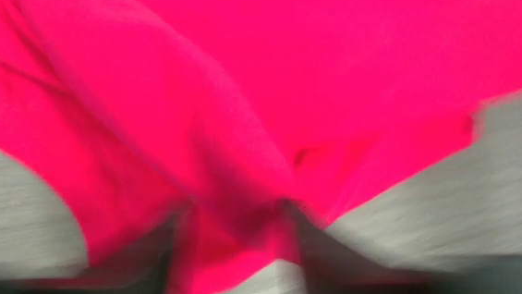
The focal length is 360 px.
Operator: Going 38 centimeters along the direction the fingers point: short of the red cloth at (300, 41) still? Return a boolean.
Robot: false
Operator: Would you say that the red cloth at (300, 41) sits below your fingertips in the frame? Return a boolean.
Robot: false
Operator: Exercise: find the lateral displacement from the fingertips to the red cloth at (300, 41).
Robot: right 4.4 centimeters
